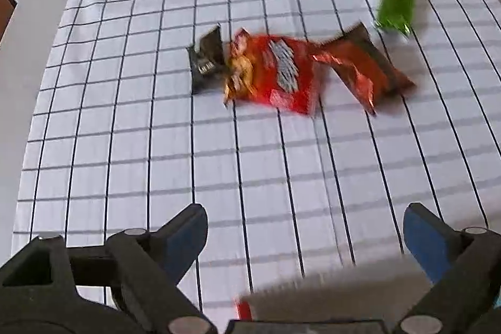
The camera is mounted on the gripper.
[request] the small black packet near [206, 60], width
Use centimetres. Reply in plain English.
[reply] Best guess: 4.2 centimetres.
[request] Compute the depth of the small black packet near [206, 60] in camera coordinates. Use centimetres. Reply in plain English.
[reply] The small black packet near [206, 60] sits about 42.1 centimetres away.
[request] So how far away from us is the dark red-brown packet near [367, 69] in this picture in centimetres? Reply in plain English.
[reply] Estimated at 41.2 centimetres.
